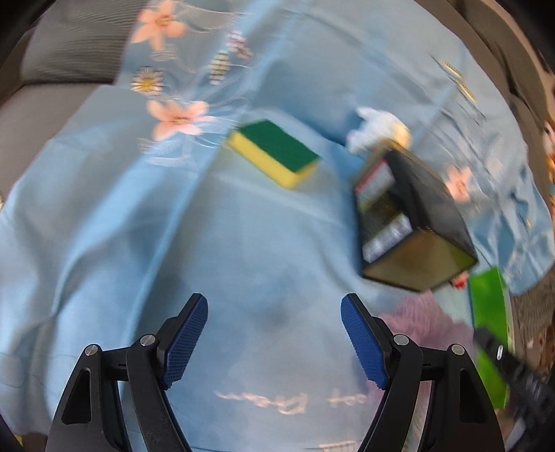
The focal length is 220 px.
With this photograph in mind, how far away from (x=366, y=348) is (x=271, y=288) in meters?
0.098

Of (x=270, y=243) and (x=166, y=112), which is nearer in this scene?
(x=270, y=243)

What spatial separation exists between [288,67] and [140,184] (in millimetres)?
251

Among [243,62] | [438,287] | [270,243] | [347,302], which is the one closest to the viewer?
[347,302]

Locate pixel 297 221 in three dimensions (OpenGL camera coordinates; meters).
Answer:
(0.019, 0.004, -0.210)

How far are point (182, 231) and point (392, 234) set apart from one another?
0.174 meters

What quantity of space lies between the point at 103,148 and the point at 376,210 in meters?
0.306

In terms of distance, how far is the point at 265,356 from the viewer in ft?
0.433

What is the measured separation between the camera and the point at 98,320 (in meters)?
0.099

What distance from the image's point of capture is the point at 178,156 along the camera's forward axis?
0.694ft

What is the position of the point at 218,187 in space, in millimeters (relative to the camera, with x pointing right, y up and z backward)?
(-56, 37, -198)

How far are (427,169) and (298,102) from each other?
0.208 metres

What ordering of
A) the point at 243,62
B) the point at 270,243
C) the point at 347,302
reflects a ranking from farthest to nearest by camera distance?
the point at 243,62
the point at 270,243
the point at 347,302

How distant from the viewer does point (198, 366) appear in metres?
0.112

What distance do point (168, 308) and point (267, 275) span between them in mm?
80

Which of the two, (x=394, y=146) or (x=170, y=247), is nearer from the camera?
(x=170, y=247)

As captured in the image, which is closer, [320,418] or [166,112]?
[320,418]

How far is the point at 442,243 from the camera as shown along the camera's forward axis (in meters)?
0.145

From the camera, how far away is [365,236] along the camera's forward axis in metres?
0.208

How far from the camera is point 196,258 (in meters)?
0.154

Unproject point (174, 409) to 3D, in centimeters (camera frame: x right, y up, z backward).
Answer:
(-6.6, -11.6, -8.9)

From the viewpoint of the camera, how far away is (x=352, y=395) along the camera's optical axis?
0.428 feet

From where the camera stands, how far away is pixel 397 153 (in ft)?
0.661
